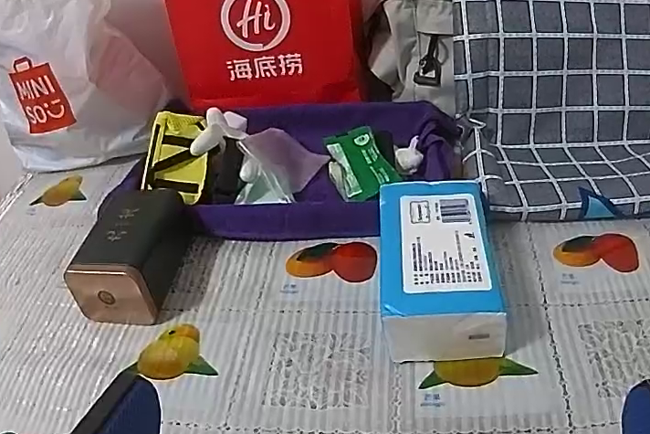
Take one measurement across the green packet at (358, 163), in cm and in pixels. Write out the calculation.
Physical size ≈ 5.8 cm
Edge pixels: (333, 179), (379, 150)
Apparent size = √((379 - 333)² + (179 - 150)²) = 54 px
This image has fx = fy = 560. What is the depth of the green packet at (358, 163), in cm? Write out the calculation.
Distance = focal length · physical size / apparent size = 560 · 5.8 / 54 = 60.1 cm
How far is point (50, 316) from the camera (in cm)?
47.1
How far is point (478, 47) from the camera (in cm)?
58.2
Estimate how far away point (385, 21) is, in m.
0.699
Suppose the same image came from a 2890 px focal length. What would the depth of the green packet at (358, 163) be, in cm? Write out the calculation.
Distance = focal length · physical size / apparent size = 2890 · 5.8 / 54 = 310.4 cm
